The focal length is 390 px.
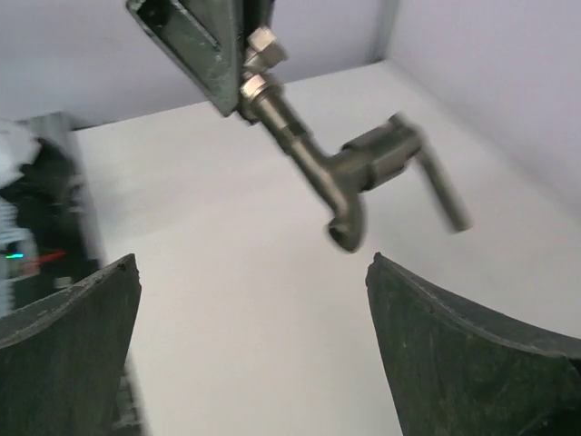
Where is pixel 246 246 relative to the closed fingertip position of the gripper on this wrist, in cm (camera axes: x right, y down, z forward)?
(-4.9, 2.3, 39.6)

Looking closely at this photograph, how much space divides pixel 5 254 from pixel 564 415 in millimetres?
608

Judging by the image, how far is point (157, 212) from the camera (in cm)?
56.9

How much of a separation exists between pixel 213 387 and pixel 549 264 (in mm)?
486

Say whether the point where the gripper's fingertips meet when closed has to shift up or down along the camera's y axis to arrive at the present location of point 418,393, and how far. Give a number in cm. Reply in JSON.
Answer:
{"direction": "down", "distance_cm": 3.0}

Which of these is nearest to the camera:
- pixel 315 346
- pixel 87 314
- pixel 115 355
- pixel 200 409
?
pixel 87 314

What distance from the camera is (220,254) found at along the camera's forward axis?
0.532 metres

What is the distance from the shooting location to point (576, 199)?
0.661m

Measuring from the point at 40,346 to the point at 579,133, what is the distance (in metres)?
0.770

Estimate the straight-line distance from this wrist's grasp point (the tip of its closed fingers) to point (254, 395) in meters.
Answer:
0.328

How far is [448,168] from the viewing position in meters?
0.683

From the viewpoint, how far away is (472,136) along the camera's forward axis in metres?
0.743

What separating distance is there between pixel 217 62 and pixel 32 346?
0.174 metres

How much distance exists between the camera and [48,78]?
2.173ft

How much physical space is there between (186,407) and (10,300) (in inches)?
10.29

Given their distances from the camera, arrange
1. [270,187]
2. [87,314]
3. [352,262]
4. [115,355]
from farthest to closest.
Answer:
[270,187] → [352,262] → [115,355] → [87,314]

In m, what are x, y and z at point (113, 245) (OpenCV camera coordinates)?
(-0.247, 0.038, 0.525)

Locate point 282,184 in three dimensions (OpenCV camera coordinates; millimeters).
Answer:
(-14, -53, 625)

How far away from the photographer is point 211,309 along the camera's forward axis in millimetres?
481

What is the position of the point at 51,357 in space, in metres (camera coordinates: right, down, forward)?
(-0.051, 0.030, 0.079)

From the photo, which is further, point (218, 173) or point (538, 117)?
point (538, 117)

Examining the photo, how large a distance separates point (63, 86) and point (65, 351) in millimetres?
755

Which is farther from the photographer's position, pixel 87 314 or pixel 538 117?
pixel 538 117

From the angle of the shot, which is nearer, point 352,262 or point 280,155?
point 352,262

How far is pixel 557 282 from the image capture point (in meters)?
0.557

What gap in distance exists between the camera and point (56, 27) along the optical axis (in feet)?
2.017

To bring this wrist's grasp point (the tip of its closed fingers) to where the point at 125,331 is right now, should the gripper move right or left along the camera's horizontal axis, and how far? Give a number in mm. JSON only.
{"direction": "left", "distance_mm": 41}
